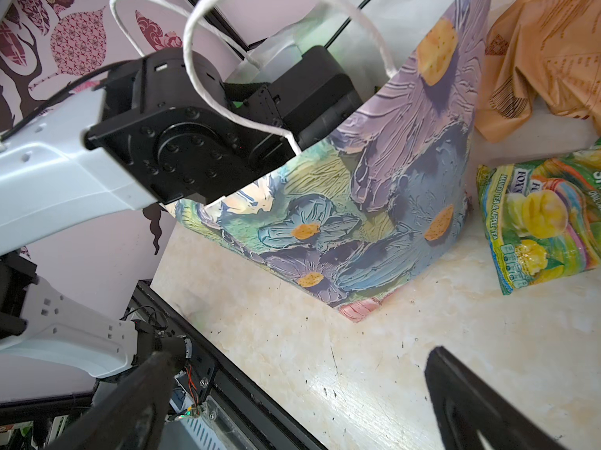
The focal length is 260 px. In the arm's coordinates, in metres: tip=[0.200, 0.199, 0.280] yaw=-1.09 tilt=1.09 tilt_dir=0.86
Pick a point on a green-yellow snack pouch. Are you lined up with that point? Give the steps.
Green-yellow snack pouch: at (587, 209)
Where the gripper would land if lowered vertically: (438, 363)
Offset right in the image ≈ 0.153 m
Offset up in the image ≈ 0.107 m
Image right, in the arm's axes = (cos(yaw), sin(yaw)) = (cos(-1.09), sin(-1.09)) = (0.462, -0.887)
Image up, in the arm's axes = (-sin(yaw), cos(yaw)) = (0.887, 0.462)
Move = offset right × image right + offset up × image up = 0.153 × (0.462, -0.887) + 0.107 × (0.887, 0.462) = (0.166, -0.086) m
New position = tip + move = (0.200, 0.199) + (0.166, -0.086) = (0.366, 0.113) m
Length of the move = √(0.166² + (-0.086)²) = 0.187 m
Lined up (within 0.02 m)? 0.187 ≥ 0.02, so no
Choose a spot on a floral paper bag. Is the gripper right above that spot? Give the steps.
Floral paper bag: at (355, 216)
Where the gripper would land if lowered vertically: (438, 363)
Offset right in the image ≈ 0.008 m (measured in the arm's xy plane; from this camera angle, the point appears left of the landing spot)
Offset up in the image ≈ 0.075 m
Image right, in the arm's axes = (cos(yaw), sin(yaw)) = (cos(-1.09), sin(-1.09)) = (0.462, -0.887)
Image up, in the arm's axes = (-sin(yaw), cos(yaw)) = (0.887, 0.462)
Move = offset right × image right + offset up × image up = 0.008 × (0.462, -0.887) + 0.075 × (0.887, 0.462) = (0.070, 0.028) m
New position = tip + move = (0.200, 0.199) + (0.070, 0.028) = (0.270, 0.227) m
Length of the move = √(0.070² + 0.028²) = 0.075 m
Lined up (within 0.02 m)? 0.075 ≥ 0.02, so no
